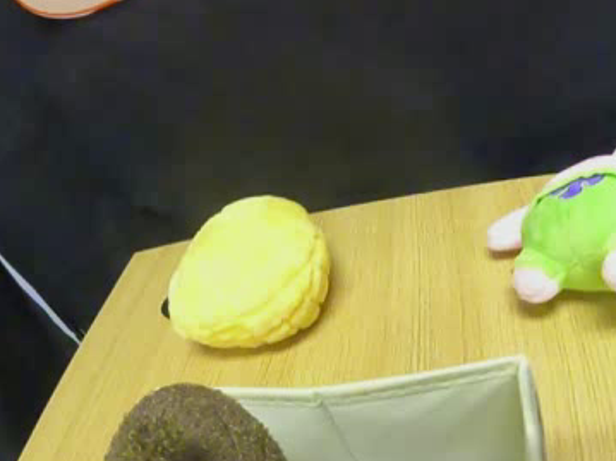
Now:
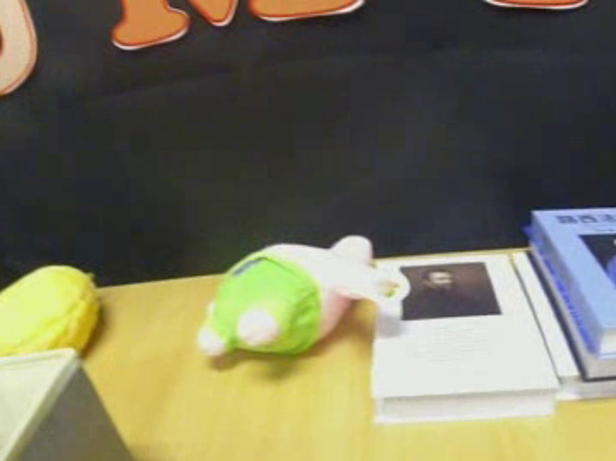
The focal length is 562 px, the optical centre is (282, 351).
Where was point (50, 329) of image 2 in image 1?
[292, 285]
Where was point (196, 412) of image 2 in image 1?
[544, 382]
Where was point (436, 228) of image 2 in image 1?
out of view
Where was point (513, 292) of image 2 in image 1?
out of view
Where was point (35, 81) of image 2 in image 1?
out of view
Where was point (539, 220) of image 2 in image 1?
out of view
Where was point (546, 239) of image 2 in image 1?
out of view
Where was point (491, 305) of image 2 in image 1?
out of view
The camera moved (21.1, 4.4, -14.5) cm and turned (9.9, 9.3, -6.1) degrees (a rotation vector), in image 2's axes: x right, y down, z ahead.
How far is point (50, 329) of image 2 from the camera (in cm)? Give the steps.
Match in image 1: (292, 285)
Lens distortion: too large to triangulate
Depth: about 64.5 cm
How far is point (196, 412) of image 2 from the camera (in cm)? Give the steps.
Match in image 1: (544, 382)
Lens distortion: too large to triangulate
Depth: about 55.4 cm
